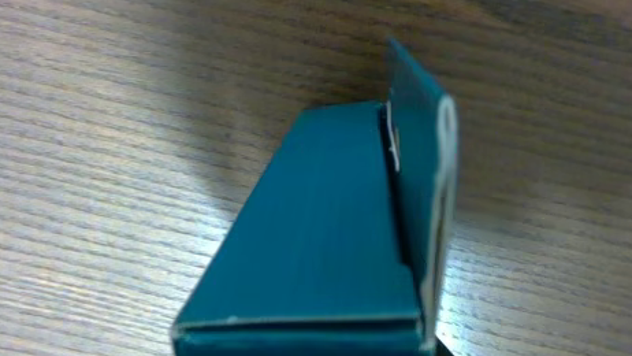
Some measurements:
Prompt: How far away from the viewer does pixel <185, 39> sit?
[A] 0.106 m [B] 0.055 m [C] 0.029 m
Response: [A] 0.106 m

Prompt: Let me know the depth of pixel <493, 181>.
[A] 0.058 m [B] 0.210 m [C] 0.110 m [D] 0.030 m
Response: [C] 0.110 m

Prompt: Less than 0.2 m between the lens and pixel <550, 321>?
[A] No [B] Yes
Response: [B] Yes

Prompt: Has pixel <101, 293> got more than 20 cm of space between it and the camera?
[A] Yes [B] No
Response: [B] No

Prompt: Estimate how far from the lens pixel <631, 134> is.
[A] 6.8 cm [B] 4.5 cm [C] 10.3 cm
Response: [C] 10.3 cm

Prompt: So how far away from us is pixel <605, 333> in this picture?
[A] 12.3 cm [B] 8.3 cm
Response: [A] 12.3 cm

